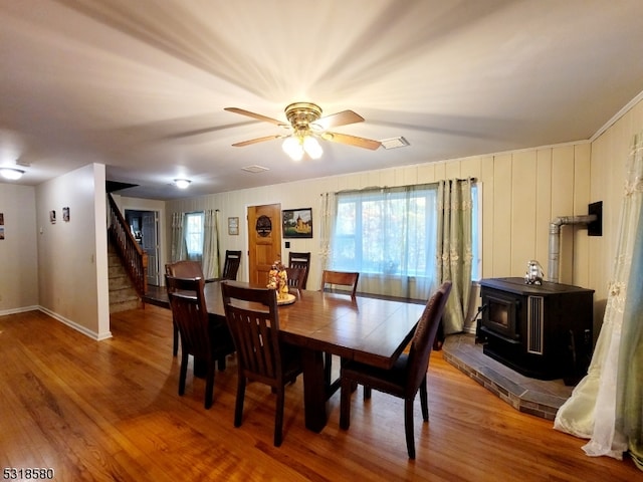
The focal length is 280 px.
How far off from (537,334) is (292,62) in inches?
108

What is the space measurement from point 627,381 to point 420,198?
255cm

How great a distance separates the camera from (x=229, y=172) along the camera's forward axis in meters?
4.09

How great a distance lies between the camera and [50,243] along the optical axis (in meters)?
4.60

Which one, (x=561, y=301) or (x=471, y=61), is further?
(x=561, y=301)

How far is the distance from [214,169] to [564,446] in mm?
4331

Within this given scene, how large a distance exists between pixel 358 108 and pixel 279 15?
39.0 inches

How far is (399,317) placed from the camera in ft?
6.70

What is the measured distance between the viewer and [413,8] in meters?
1.15

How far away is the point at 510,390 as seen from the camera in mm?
2188

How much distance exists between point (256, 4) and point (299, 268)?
2.55m

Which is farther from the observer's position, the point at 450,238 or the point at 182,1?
the point at 450,238

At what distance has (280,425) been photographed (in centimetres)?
176

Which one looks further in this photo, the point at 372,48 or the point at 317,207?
the point at 317,207

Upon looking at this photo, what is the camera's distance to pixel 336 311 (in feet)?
7.25

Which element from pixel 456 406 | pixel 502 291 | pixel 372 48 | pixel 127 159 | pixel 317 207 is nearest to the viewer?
pixel 372 48

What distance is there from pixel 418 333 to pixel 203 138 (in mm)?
2480

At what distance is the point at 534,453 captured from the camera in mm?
1687

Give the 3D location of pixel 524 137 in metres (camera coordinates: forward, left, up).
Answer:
(2.72, -1.98, 1.01)

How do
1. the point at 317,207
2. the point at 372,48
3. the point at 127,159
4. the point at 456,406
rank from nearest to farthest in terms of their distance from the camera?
the point at 372,48
the point at 456,406
the point at 127,159
the point at 317,207

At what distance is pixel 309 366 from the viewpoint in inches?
75.5

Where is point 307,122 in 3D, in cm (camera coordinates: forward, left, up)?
(196, 10, 84)

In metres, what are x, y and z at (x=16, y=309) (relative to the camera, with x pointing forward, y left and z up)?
(4.88, 5.33, -1.20)
